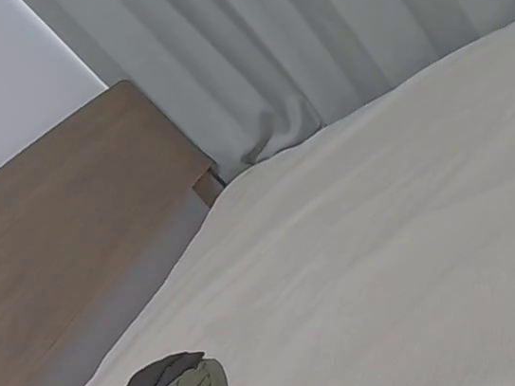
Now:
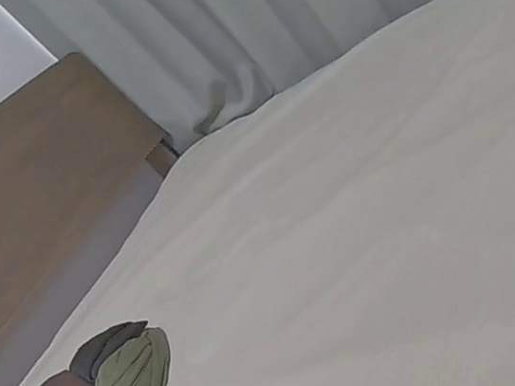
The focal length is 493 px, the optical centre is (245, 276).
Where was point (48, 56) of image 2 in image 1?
[99, 83]
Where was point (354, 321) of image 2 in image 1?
[422, 363]
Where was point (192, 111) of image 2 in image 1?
[239, 141]
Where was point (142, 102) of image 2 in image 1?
[191, 132]
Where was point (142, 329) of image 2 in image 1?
[199, 360]
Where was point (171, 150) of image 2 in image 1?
[217, 179]
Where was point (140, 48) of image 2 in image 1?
[191, 79]
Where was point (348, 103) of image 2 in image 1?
[401, 141]
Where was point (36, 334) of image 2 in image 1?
[83, 357]
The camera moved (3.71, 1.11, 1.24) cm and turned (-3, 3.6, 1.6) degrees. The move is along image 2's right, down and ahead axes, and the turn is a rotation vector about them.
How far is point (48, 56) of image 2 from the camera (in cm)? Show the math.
In image 1: (99, 83)
Lens distortion: too large to triangulate
Estimated depth ≈ 138.0 cm
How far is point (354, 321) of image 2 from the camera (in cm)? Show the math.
In image 1: (422, 363)
Lens distortion: too large to triangulate
Estimated depth ≈ 41.0 cm
